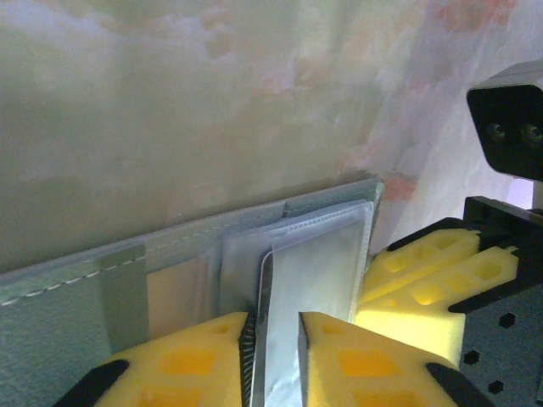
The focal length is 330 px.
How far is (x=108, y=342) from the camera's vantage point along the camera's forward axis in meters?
0.069

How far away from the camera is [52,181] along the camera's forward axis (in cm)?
5.5

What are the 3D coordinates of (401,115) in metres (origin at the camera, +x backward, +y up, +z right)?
(-0.149, 0.039, 0.058)

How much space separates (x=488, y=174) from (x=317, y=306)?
0.316 m

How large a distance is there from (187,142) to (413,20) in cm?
11.5

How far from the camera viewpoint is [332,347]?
0.227 ft

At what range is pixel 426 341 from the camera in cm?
11.3

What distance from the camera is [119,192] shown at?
0.209ft

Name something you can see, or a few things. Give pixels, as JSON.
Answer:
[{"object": "clear sleeve", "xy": [327, 255]}]

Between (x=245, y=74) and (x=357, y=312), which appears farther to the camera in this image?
(x=357, y=312)

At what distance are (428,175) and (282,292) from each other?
0.141 m

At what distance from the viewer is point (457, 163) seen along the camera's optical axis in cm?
24.1

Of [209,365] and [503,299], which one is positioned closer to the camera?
[209,365]

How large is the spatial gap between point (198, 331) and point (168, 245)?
0.068 ft

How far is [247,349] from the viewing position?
75mm

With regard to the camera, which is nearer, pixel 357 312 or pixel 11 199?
pixel 11 199

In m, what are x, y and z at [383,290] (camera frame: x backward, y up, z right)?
(-0.137, -0.036, 0.046)

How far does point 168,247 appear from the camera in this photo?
0.247 ft
